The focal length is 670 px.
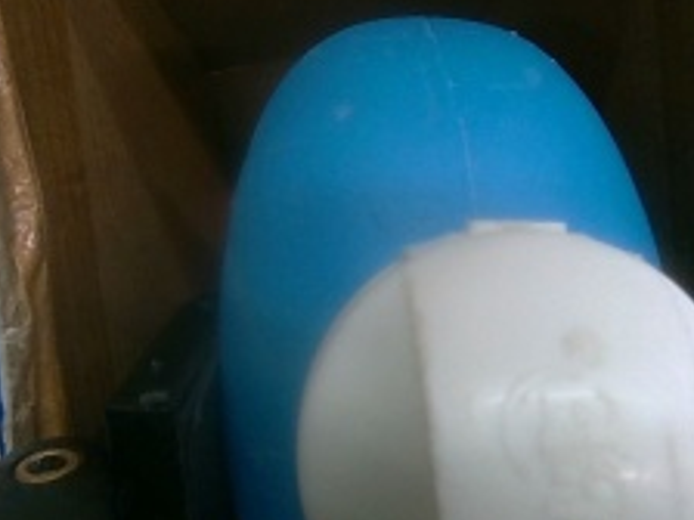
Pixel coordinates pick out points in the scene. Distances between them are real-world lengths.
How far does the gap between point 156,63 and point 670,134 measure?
101mm

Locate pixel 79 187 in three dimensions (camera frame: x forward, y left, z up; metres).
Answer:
(0.095, 0.037, 0.010)

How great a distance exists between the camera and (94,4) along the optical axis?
0.114 metres

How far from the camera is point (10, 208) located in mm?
77

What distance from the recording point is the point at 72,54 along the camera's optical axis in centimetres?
10.1

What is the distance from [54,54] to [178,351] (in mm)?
45

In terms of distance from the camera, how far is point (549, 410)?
0.053 metres

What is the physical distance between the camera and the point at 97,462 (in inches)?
2.70

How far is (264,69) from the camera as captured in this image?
0.758ft

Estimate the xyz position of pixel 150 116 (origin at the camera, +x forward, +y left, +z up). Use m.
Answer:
(0.126, 0.036, 0.026)

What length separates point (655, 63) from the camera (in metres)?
0.107

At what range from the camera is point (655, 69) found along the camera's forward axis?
106mm

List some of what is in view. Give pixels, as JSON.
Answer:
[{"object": "blue bottle", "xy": [407, 199]}]

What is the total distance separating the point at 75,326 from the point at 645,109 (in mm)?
96

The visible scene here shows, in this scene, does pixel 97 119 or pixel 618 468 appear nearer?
pixel 618 468

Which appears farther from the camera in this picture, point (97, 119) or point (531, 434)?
point (97, 119)
